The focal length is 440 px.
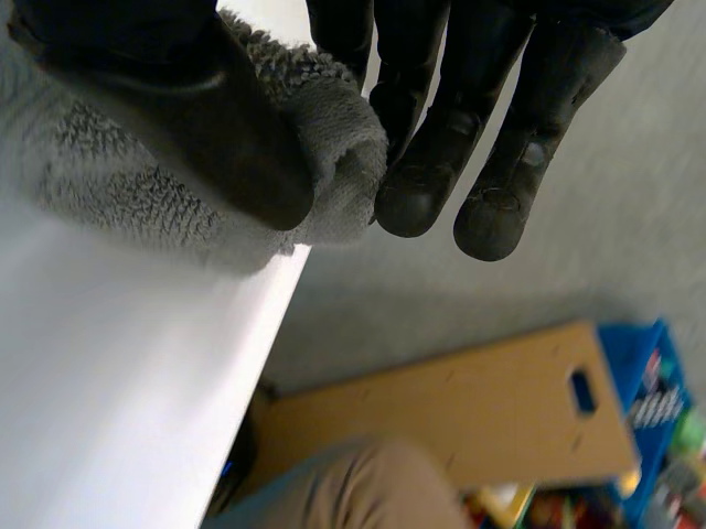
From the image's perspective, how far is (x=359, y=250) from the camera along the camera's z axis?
2.753ft

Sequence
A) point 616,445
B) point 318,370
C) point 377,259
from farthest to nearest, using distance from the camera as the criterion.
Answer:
1. point 318,370
2. point 377,259
3. point 616,445

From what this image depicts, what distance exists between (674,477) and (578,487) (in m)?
0.203

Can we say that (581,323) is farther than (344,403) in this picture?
No

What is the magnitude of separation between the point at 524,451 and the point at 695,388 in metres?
0.434

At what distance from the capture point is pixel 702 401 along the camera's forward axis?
843mm

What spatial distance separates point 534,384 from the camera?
2.377 ft

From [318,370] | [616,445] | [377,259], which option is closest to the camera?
[616,445]

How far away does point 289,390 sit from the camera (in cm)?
113.7

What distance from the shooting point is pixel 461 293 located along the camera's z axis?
0.845 m

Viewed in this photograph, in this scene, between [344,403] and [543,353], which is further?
[344,403]

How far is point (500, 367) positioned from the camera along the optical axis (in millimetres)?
772

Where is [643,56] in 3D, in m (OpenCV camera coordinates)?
(0.378, -0.262, 0.552)

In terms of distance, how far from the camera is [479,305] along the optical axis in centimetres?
84.6

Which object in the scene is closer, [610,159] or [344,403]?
[610,159]

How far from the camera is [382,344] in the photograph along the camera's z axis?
0.968 metres

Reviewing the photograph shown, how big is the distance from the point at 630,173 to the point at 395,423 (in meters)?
0.592

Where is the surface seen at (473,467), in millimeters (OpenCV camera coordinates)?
(208, 347, 722)

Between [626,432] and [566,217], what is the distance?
335 mm

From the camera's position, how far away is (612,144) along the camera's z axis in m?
0.621

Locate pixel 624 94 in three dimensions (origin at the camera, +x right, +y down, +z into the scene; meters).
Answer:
(0.371, -0.224, 0.579)

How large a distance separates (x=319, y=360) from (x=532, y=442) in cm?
51.9

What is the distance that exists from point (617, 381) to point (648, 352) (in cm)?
7.4
